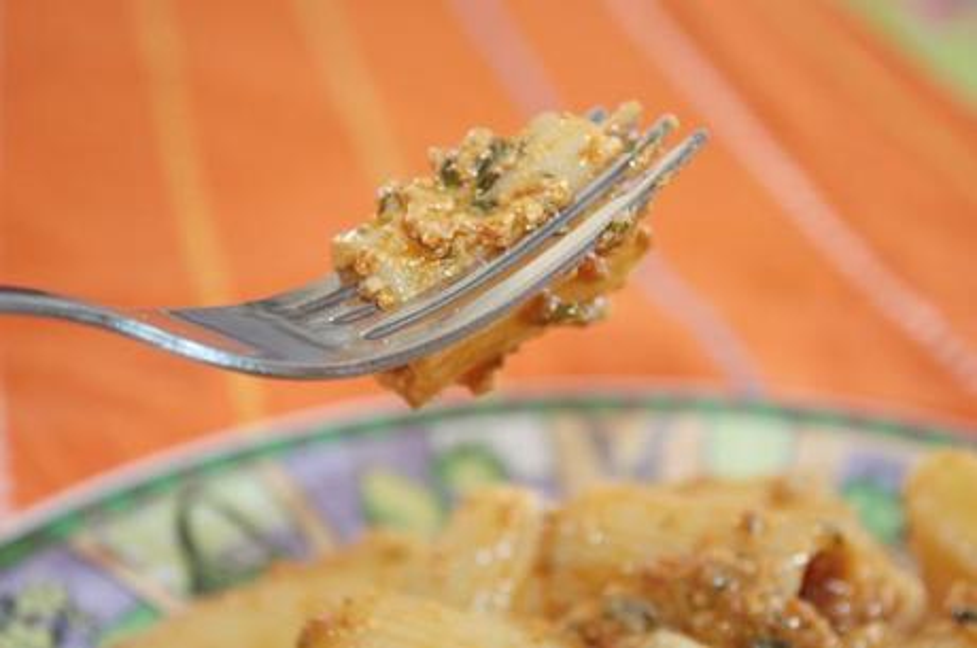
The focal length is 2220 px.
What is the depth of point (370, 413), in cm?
37.0
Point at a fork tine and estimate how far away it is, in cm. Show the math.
Location: (527, 241)
Edge pixels: (366, 338), (676, 126)
Apparent size = sqrt((676 - 366)^2 + (338 - 126)^2) = 376 px
True size ≈ 4.5 cm
Distance = focal length * true size / apparent size = 2220 * 4.5 / 376 = 26.6 cm
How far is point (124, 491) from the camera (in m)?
0.347
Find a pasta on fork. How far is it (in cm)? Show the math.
Location: (491, 226)
Edge pixels: (381, 374), (670, 120)
Apparent size = sqrt((670 - 381)^2 + (374 - 120)^2) = 385 px
True size ≈ 4.8 cm
Distance = focal length * true size / apparent size = 2220 * 4.8 / 385 = 27.7 cm
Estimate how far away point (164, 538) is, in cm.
34.4
